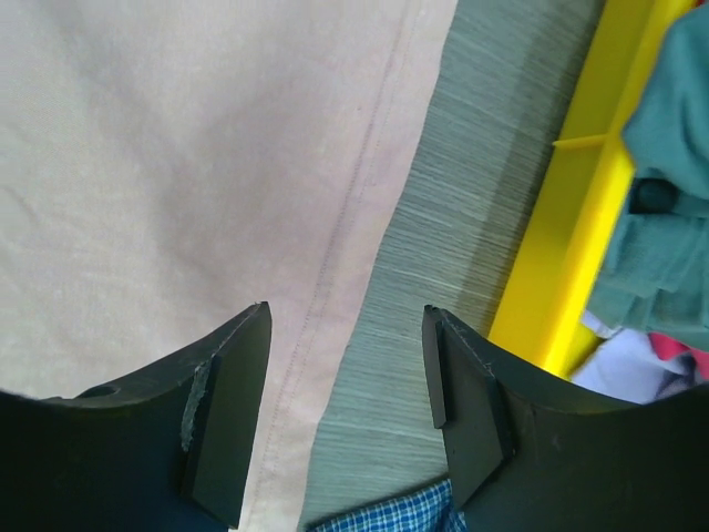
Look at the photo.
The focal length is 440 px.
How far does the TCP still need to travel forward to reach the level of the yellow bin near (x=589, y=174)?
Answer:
About 3.6 inches.
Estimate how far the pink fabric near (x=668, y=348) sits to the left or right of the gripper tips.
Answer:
Something like 8.0 inches right.
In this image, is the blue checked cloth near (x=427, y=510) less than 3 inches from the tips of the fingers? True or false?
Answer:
False.
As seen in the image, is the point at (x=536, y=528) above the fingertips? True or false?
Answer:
False.
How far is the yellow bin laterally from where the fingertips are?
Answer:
My estimate is 4.7 inches right.
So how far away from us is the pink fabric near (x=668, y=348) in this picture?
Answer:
10.9 inches.
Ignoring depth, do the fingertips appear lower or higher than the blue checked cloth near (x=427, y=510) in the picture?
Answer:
In the picture, the fingertips appear higher than the blue checked cloth near (x=427, y=510).
